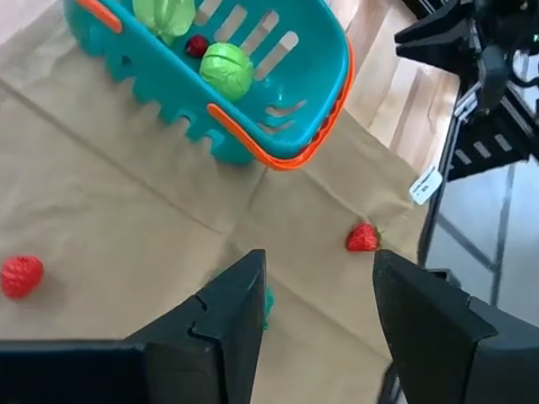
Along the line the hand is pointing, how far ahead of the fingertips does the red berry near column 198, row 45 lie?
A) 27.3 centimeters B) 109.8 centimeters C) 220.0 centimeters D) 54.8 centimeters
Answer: A)
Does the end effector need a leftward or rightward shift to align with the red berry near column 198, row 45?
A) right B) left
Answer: B)
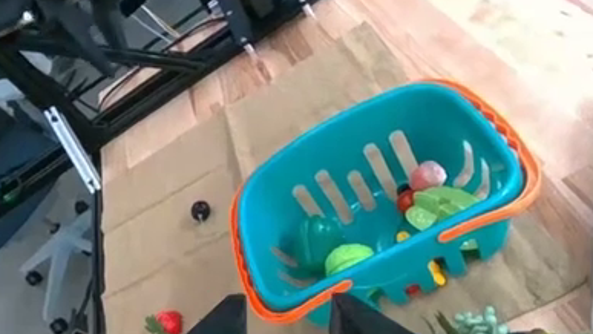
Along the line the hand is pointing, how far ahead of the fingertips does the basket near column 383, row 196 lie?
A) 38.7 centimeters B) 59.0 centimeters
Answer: A)
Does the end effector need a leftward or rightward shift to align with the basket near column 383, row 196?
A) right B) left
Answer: A)
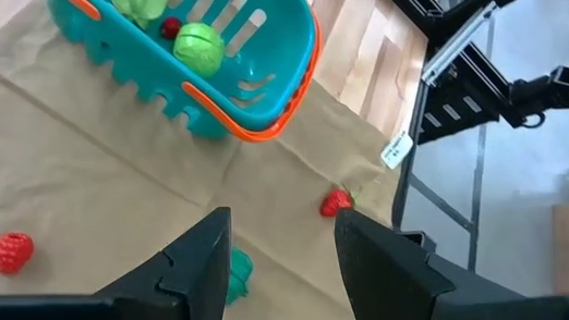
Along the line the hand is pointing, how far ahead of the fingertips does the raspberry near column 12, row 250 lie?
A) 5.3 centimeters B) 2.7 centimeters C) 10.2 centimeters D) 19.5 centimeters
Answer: C)
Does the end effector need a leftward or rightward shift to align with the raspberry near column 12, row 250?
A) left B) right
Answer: A)
